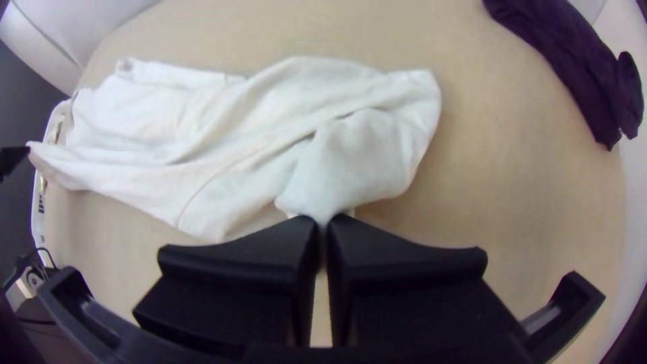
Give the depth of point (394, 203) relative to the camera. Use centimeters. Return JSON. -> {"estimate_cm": 15}
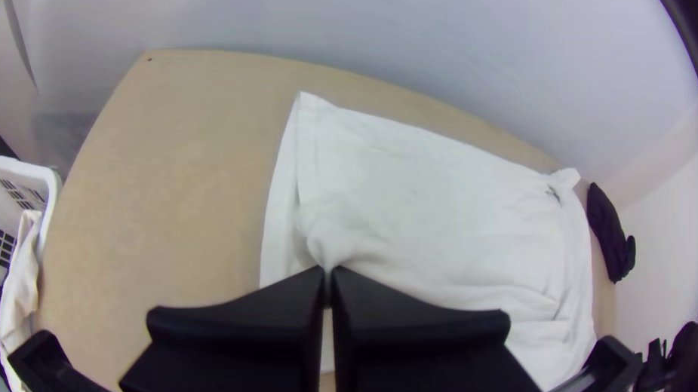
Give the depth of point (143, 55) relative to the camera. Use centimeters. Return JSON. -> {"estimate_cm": 25}
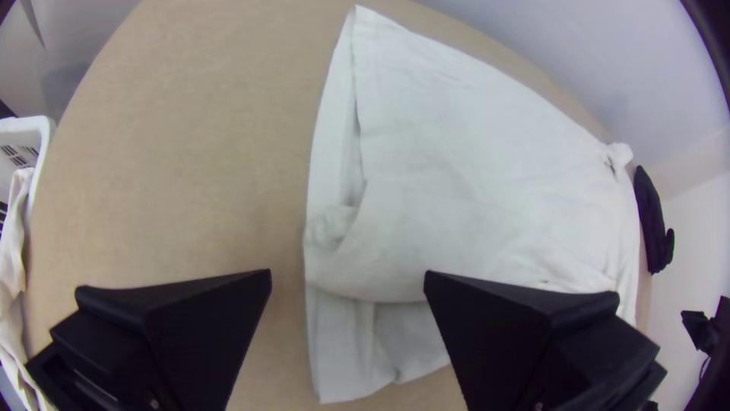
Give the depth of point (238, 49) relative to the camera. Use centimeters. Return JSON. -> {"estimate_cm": 16}
